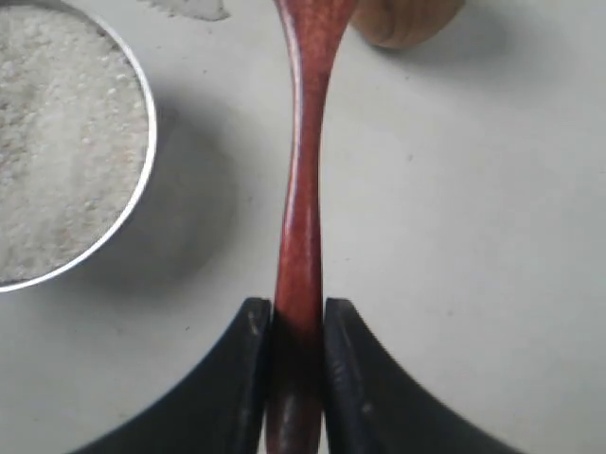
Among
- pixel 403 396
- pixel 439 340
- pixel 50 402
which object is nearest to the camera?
pixel 403 396

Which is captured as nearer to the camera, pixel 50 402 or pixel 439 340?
pixel 50 402

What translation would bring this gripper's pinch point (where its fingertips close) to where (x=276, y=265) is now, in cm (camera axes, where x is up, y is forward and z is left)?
(-0.3, 16.3, 1.5)

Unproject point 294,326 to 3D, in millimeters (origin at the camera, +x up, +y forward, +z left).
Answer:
(-26, 103, 2)

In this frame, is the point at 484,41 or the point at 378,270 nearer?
the point at 378,270

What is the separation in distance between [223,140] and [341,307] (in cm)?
19.6

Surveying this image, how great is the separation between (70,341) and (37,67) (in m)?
0.147

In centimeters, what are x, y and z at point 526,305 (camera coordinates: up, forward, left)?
(-6.3, 30.5, -14.6)

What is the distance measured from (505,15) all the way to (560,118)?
7.9 cm

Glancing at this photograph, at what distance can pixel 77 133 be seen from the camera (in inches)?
8.87

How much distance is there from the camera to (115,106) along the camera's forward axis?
225mm

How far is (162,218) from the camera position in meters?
0.276

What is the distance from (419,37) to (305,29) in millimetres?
175

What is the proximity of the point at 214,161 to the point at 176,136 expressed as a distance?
0.027 meters

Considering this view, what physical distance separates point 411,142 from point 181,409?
26.0 cm

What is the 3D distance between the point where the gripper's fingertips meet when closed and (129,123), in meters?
0.152

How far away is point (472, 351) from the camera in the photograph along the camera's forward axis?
297mm

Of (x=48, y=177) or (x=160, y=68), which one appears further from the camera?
(x=160, y=68)

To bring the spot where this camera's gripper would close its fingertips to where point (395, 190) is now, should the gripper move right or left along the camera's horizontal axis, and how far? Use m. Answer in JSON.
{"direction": "right", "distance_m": 0.060}

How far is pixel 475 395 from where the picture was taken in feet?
0.967

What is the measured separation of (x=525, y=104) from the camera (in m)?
0.317

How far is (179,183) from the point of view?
11.01 inches

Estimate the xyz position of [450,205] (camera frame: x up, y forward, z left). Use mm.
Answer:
(2, 303, -96)

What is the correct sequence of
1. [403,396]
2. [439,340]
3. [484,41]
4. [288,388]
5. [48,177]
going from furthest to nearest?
[484,41] > [439,340] > [48,177] > [288,388] > [403,396]

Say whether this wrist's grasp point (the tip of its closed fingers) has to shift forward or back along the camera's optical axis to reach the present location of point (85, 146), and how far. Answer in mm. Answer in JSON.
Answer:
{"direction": "forward", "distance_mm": 103}

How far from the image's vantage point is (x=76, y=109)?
227 millimetres

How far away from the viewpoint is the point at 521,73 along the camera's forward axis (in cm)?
31.8
